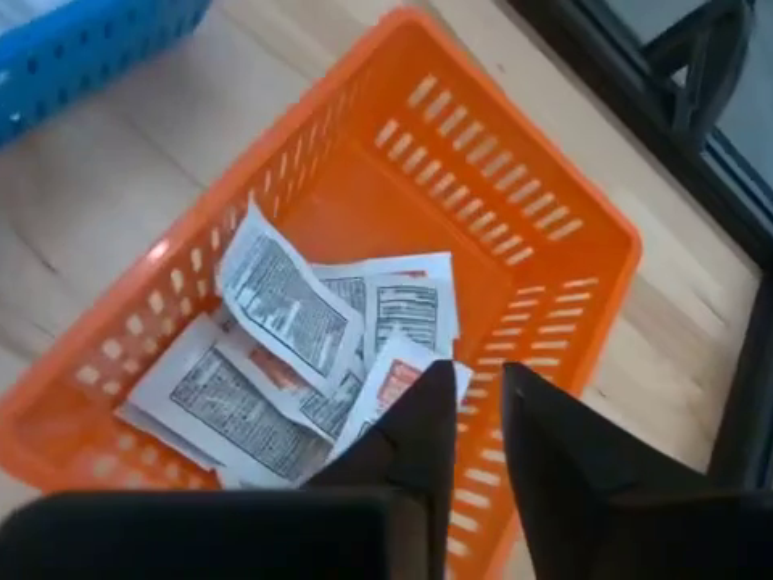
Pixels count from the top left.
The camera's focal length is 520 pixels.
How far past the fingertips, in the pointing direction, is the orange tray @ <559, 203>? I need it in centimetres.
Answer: 8.8 cm ahead.
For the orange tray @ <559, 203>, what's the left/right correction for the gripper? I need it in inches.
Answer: It comes to 1.4 in to the right.
